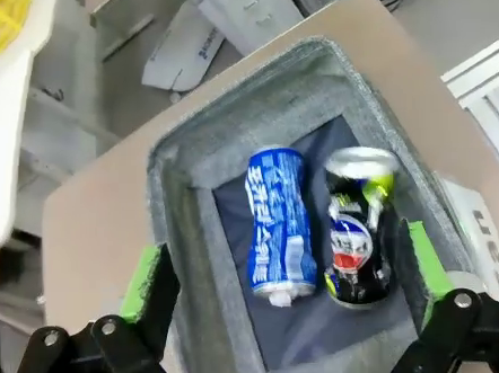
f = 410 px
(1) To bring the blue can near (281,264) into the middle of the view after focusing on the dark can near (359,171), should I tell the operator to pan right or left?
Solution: left
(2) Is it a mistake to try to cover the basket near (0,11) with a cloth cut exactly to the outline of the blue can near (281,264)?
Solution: yes
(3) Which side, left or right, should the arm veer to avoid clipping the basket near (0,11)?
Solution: right
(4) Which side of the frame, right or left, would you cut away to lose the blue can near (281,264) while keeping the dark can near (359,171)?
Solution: left
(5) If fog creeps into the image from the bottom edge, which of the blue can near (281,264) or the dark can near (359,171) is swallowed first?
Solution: the blue can
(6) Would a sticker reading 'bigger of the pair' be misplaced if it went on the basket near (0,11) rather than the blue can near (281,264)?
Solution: no
